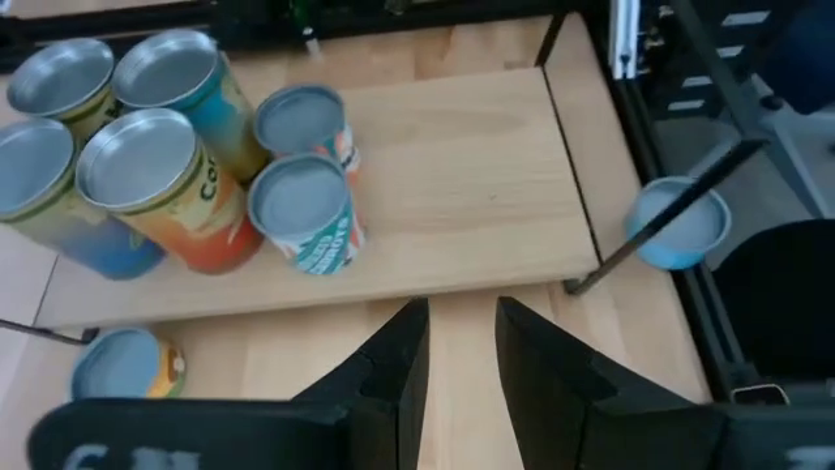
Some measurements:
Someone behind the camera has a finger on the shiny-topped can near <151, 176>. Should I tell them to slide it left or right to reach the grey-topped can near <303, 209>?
Right

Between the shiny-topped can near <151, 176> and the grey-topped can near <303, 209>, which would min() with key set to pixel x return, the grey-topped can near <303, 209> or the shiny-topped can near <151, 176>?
The shiny-topped can

